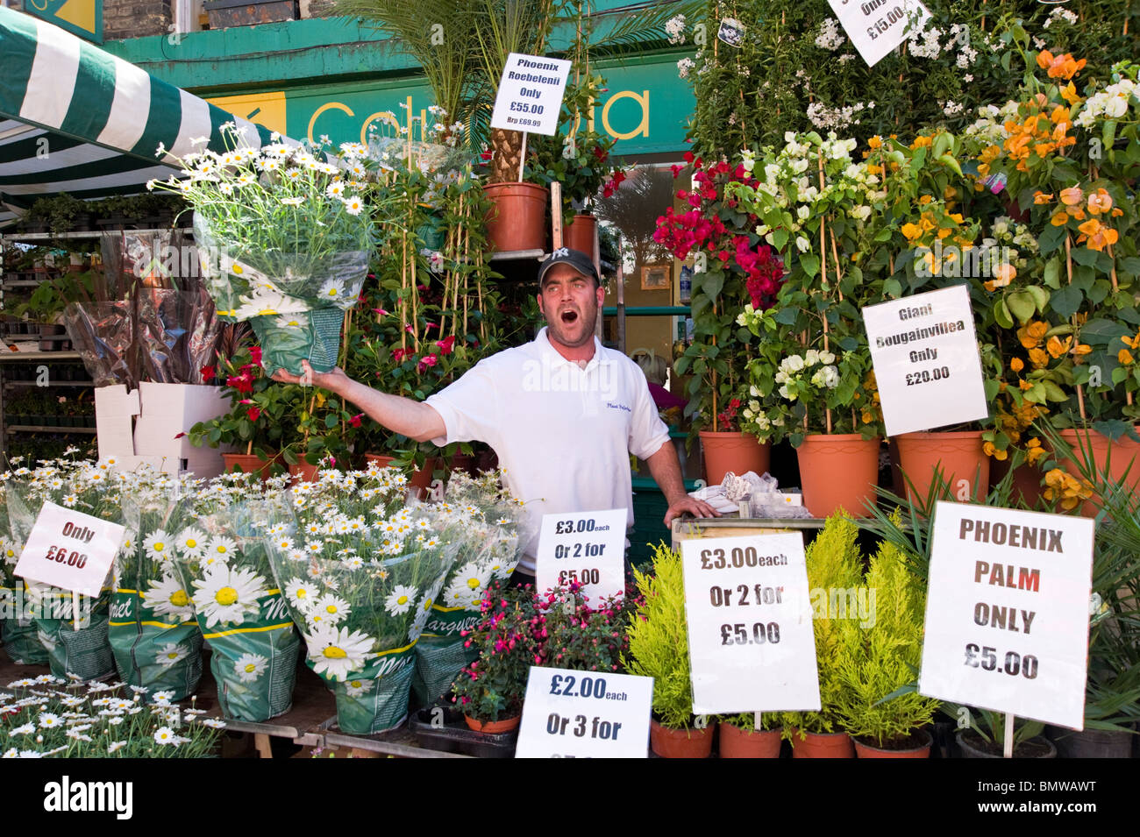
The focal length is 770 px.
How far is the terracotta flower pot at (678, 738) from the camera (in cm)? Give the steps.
Endpoints: (650, 737), (712, 743)
Actual size: about 11.6 cm
Size in pixels = sqrt((712 - 650)^2 + (743 - 737)^2) = 62 px
Distance from the camera = focal length * actual size / size in pixels = 770 * 11.6 / 62 = 144.1 cm
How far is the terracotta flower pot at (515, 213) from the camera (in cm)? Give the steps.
Endpoints: (515, 182), (515, 251)
Actual size: about 26.2 cm
Size in pixels = 251 - 182 = 69 px
Distance from the camera = focal length * actual size / size in pixels = 770 * 26.2 / 69 = 292.4 cm
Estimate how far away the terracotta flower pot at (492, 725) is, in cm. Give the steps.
Endpoints: (465, 721), (519, 722)
Actual size: about 10.8 cm
Size in pixels = sqrt((519 - 465)^2 + (722 - 721)^2) = 54 px
Distance from the camera = focal length * actual size / size in pixels = 770 * 10.8 / 54 = 154.0 cm
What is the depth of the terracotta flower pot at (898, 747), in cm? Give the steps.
Endpoints: (853, 744), (932, 744)
Actual size: about 13.5 cm
Size in pixels = 932 - 853 = 79 px
Distance from the camera = focal length * actual size / size in pixels = 770 * 13.5 / 79 = 131.6 cm
